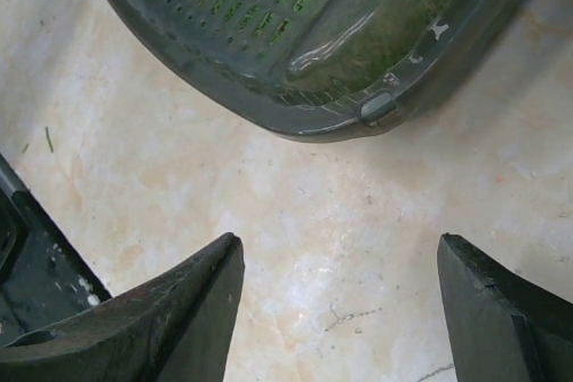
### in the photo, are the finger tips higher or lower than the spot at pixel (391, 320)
Higher.

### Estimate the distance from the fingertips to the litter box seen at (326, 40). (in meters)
0.067 m.

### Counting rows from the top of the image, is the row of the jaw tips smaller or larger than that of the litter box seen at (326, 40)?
Larger.

